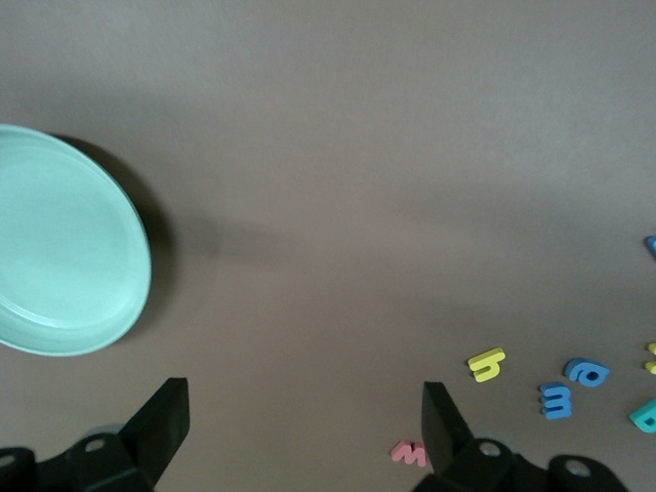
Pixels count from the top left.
**Question:** Looking at the image, does the round pale mint-green plate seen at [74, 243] sit to the right of the end effector? (yes/no)
**Answer:** No

**Question:** distance camera the round pale mint-green plate
A rough figure will do.
**Answer:** About 34 cm

